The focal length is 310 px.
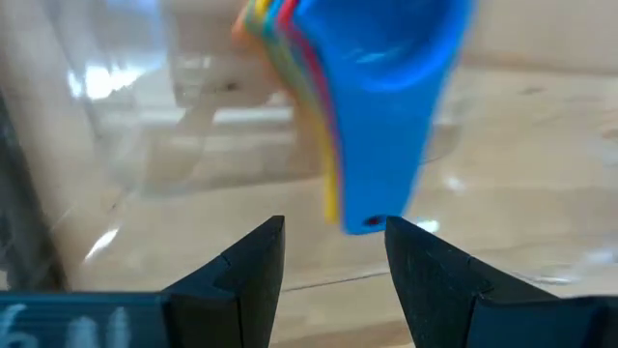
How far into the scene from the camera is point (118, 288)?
0.224 meters

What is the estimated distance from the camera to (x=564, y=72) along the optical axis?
0.663 ft

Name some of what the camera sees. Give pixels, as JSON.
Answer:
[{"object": "measuring cups", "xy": [387, 87]}]

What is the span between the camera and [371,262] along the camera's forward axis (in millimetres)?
253

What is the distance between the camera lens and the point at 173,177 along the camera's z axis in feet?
0.628

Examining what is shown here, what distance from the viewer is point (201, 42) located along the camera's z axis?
16.0 cm

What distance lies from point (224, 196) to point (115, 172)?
0.212 ft

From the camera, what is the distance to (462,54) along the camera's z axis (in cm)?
18.5

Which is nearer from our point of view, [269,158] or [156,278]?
[269,158]

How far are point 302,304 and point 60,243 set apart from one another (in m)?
0.180

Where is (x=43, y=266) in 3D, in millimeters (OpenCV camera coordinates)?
(-176, 59, 204)

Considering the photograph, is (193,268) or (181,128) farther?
(193,268)

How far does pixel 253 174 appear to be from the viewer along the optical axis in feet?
0.655

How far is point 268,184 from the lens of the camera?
204 mm

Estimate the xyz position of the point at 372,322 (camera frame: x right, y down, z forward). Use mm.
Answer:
(57, 135, 289)

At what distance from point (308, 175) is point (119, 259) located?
142 mm

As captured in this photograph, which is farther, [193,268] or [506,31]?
[193,268]
